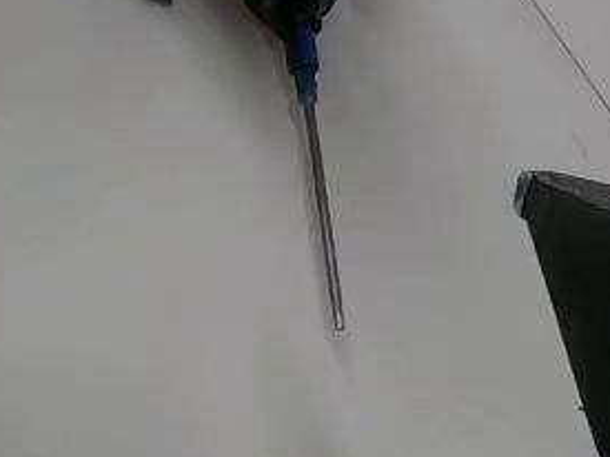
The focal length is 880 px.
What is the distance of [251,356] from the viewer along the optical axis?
24.3 cm

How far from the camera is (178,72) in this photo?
0.887 ft

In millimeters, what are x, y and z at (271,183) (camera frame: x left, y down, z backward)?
(10, -14, -268)

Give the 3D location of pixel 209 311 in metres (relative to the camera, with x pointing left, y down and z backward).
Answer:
(0.026, 0.023, -0.243)

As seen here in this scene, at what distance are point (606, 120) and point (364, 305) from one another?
0.449 feet

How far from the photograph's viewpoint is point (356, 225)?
0.275 metres

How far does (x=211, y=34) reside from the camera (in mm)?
281

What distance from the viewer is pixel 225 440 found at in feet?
0.754

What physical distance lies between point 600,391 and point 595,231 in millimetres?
15

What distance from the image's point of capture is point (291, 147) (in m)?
0.277

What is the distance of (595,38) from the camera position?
360 millimetres

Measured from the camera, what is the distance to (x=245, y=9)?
0.954 feet

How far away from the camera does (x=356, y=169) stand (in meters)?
0.284

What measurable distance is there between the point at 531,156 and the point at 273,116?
96mm

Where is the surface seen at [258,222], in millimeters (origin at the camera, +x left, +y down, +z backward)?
(14, -1, -261)
